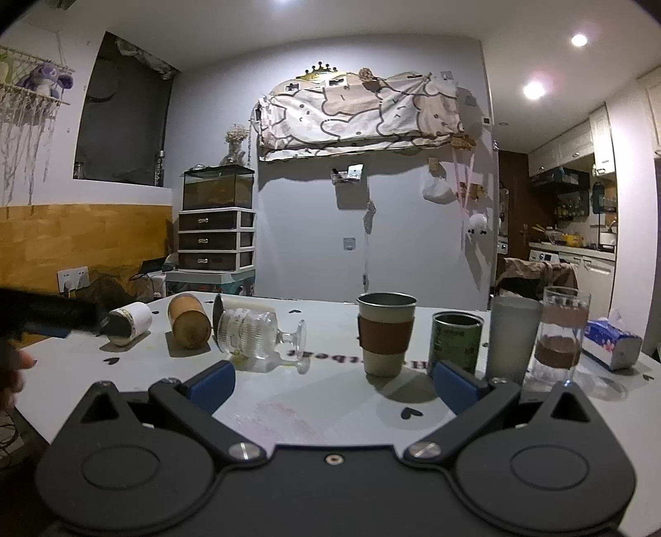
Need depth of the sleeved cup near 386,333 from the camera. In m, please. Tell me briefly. About 0.4 m.
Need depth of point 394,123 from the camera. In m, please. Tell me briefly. About 1.2 m.
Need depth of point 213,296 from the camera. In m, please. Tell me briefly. About 0.9 m.
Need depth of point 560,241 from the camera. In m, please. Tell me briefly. About 2.4 m.
